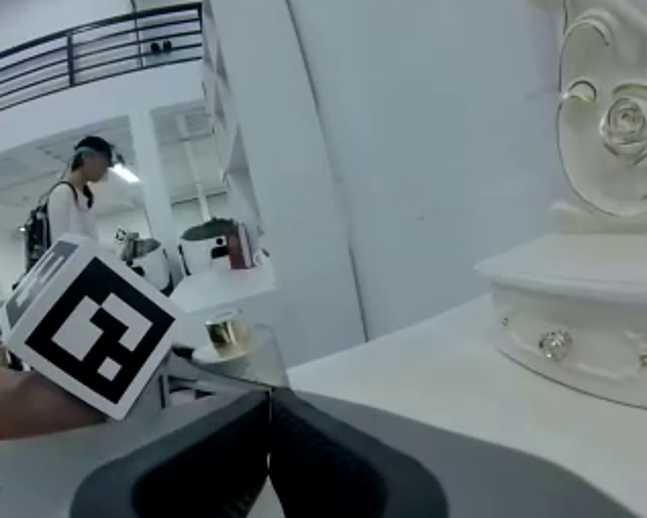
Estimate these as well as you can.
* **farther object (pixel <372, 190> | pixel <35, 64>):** pixel <35, 64>
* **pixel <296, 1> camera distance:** 0.769 meters
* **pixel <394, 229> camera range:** 0.692 meters
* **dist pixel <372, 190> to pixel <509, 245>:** 0.370 meters
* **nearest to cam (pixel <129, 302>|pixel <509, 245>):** pixel <129, 302>
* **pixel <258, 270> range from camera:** 1.254 meters
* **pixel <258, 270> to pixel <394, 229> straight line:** 0.716 meters
